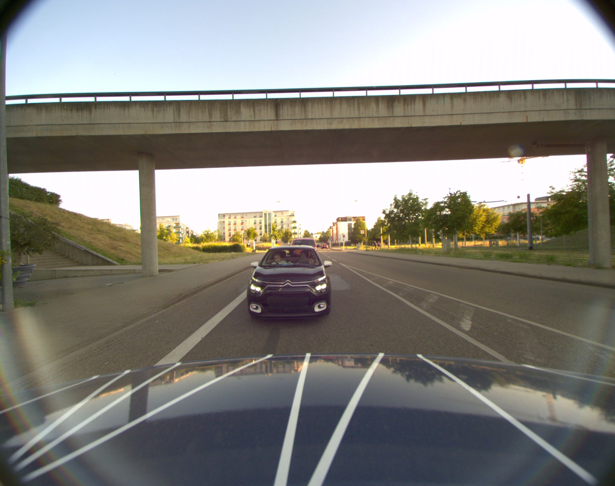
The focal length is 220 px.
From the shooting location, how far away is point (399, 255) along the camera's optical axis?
21875 mm

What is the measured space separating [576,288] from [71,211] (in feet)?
115

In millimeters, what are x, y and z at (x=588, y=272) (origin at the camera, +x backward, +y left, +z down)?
(-9254, -11989, 1172)

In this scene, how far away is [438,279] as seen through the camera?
30.4ft

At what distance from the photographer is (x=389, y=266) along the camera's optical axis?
14388 mm

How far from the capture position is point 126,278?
34.8 ft

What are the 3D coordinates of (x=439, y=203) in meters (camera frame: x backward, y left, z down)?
(-19.85, -12.02, -3.88)

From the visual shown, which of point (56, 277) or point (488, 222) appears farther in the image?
point (488, 222)

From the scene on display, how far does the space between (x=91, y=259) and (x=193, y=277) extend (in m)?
10.2

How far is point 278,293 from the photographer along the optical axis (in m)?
3.91

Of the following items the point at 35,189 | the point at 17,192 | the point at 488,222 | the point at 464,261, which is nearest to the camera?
the point at 464,261

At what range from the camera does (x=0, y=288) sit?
16.6 feet

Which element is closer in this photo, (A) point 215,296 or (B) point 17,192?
(A) point 215,296

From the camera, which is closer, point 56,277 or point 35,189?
point 56,277

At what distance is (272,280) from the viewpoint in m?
4.29

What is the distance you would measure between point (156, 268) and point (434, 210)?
21.5 m

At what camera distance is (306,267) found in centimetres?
546

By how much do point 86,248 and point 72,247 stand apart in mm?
695

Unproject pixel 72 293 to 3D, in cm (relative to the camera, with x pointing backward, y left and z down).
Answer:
(-731, 802, 162)

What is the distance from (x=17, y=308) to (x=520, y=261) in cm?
2229

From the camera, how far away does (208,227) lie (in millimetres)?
70604

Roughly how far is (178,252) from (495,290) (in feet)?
92.7

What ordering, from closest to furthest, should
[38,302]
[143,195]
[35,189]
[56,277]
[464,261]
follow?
1. [38,302]
2. [143,195]
3. [56,277]
4. [464,261]
5. [35,189]
